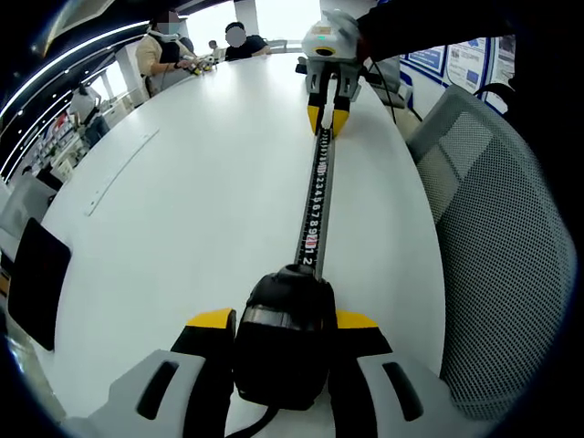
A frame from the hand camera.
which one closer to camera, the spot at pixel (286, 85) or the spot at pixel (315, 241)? The spot at pixel (315, 241).
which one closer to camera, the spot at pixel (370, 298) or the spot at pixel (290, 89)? The spot at pixel (370, 298).
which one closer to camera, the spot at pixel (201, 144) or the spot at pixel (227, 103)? The spot at pixel (201, 144).
